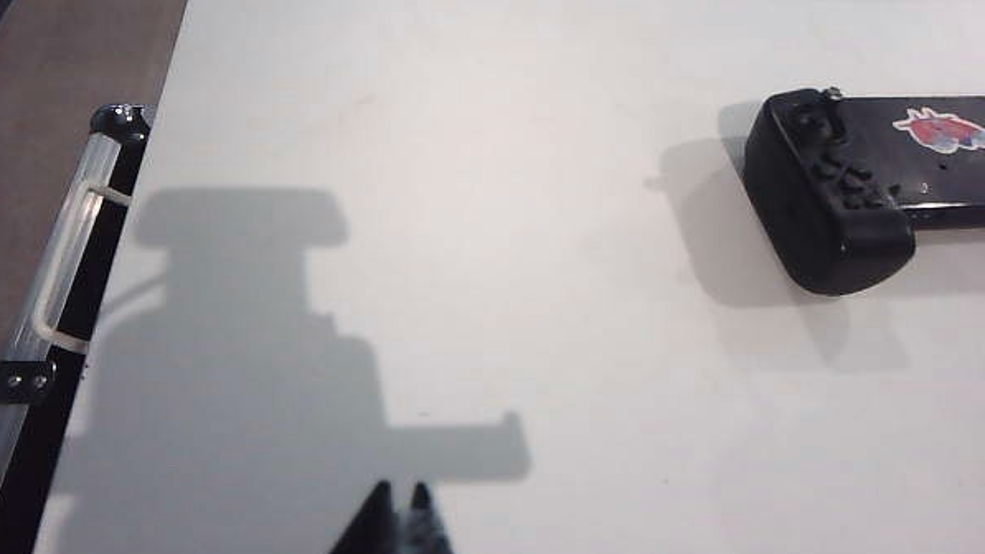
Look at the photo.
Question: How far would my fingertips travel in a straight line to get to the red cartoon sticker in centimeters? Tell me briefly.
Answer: About 38.8cm straight-line.

